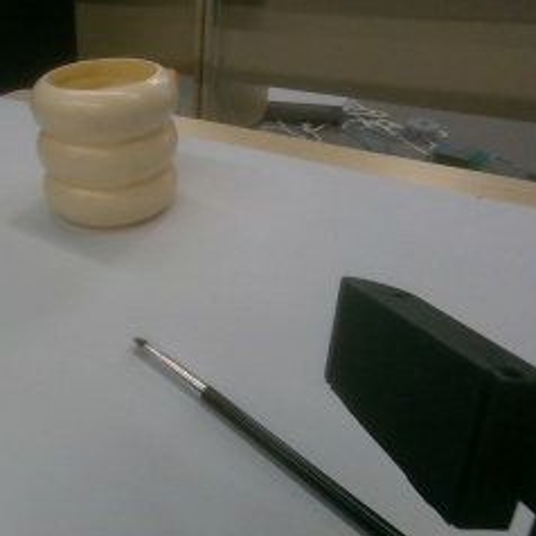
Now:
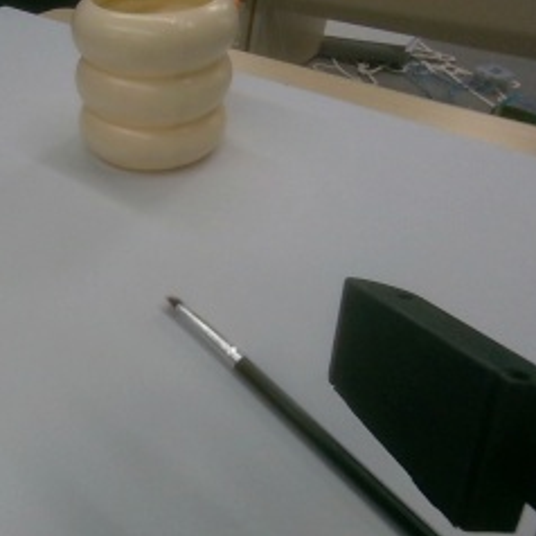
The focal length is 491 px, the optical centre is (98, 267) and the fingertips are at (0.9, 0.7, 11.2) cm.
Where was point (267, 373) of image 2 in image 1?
[232, 400]
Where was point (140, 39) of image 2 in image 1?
[92, 111]
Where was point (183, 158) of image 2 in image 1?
[141, 214]
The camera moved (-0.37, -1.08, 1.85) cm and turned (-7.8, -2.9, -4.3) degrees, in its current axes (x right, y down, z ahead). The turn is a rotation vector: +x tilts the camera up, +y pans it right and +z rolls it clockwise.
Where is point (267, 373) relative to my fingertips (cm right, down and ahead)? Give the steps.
Match in image 1: (232, 400)
Lens distortion: small
With the camera's turn undone = (232, 400) rotated by (7.8, 2.9, 4.3) degrees = (247, 342)
Shift in y = 342 - 373 = -31 px
Pixels from centre = 342 - 267 = 75 px
Depth = (focal length * move down - pixels from centre * move ahead) / shift = (491 * (-1.08) - 75 * 1.85) / (-31) = (-530.28 - 138.75) / (-31) = -669.03 / (-31) = 21.6 cm
Right of the camera = (x - centre x) * depth / focal length = (267 - 98) * 21.6 / 491 = 7.4 cm
Down from the camera = (y - centre y) * depth / focal length = (373 - 267) * 21.6 / 491 = 4.7 cm
From the fingertips = (right, down, depth) - fingertips = (7.4, 4.7, 21.6) - (0.9, 0.7, 11.2) = (6.5, 4.0, 10.4) cm
Would the fingertips close on that exact spot? no
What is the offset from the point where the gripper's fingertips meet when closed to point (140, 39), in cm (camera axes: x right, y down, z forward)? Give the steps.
Match in image 1: (92, 111)
Lens distortion: small
With the camera's turn undone = (92, 111) rotated by (7.8, 2.9, 4.3) degrees = (132, 34)
Shift in x = 132 - 140 = -8 px, too small to triangulate
Estimated depth ≈ 27.4 cm
Right of the camera = (x - centre x) * depth / focal length = (140 - 98) * 27.4 / 491 = 2.3 cm
Down from the camera = (y - centre y) * depth / focal length = (39 - 267) * 27.4 / 491 = -12.7 cm
From the fingertips = (right, down, depth) - fingertips = (2.3, -12.7, 27.4) - (0.9, 0.7, 11.2) = (1.4, -13.4, 16.2) cm
Would the fingertips close on that exact spot? no
